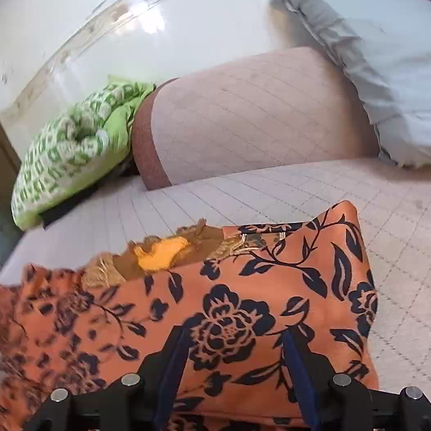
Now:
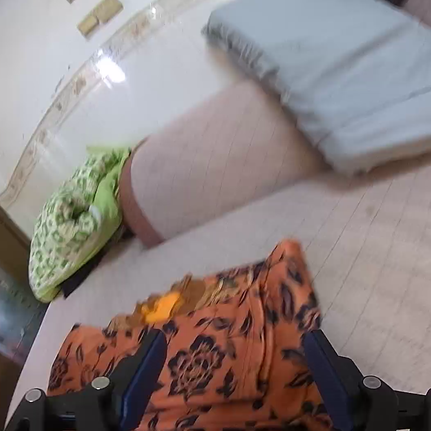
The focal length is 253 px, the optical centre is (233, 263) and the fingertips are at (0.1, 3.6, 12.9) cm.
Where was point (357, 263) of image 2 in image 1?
[406, 252]
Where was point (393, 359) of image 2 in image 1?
out of view
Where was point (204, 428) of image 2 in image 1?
[203, 416]
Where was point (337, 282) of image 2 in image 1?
[384, 267]
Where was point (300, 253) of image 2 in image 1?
[357, 223]
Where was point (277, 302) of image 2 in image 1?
[328, 271]
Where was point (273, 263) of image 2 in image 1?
[328, 224]
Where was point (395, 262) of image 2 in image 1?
out of view
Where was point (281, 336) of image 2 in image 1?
[330, 314]
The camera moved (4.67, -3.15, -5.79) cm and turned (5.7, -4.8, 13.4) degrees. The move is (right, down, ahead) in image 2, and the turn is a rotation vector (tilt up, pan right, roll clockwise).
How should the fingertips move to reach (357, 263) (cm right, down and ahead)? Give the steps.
Same point in image 1: (406, 252)
Lens distortion: too large to triangulate
Depth by eye ≈ 24.8 cm
Right of the camera ≈ 13.3 cm
Down from the camera ≈ -0.1 cm
Offset = (right, down, depth) - fingertips = (13.3, -0.1, 24.8) - (0.1, 3.6, 12.9) = (13.2, -3.7, 11.9) cm
Between the fingers? no
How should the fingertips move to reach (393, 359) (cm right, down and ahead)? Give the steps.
Same point in image 1: out of view, so can't triangulate
Depth by eye ≈ 16.4 cm
Right of the camera ≈ 13.0 cm
Down from the camera ≈ 7.8 cm
Offset = (right, down, depth) - fingertips = (13.0, 7.8, 16.4) - (0.1, 3.6, 12.9) = (12.9, 4.2, 3.5) cm
Between the fingers? no
